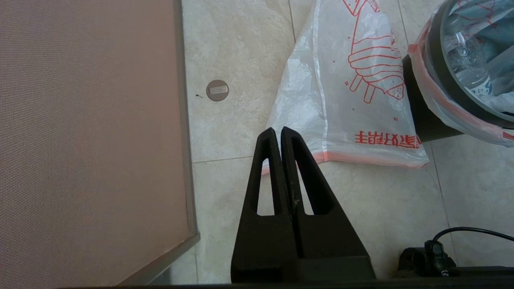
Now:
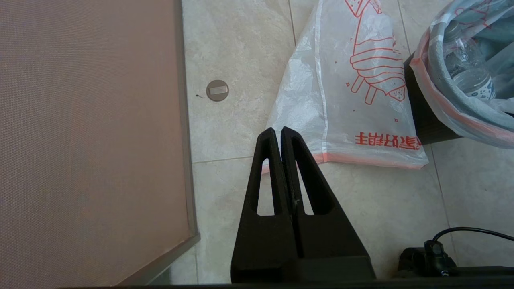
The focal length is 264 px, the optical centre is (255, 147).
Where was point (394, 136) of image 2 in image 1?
[394, 135]
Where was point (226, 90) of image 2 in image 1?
[226, 90]
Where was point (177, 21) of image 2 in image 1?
[176, 21]
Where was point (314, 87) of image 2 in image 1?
[313, 87]
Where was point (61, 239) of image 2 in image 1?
[61, 239]
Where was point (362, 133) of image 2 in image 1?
[362, 132]
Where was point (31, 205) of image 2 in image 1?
[30, 205]
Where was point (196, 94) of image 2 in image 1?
[196, 94]
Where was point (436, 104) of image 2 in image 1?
[436, 104]
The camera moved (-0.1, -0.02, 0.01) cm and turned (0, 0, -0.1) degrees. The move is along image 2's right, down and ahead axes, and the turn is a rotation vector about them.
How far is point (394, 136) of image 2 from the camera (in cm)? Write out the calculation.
Same point in image 1: (394, 135)
Lens distortion: small
Without the rotation = (394, 135) rotated by (0, 0, 0.1) degrees = (394, 135)
Shift in y = 135 − 136 = -1 px, too small to triangulate
Depth ≈ 53.1 cm
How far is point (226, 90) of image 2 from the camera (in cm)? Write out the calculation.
Same point in image 1: (226, 90)
Lens distortion: small
Without the rotation = (226, 90) rotated by (0, 0, 0.1) degrees = (226, 90)
Shift in x = 226 − 226 = 0 px, too small to triangulate
Depth ≈ 69.8 cm
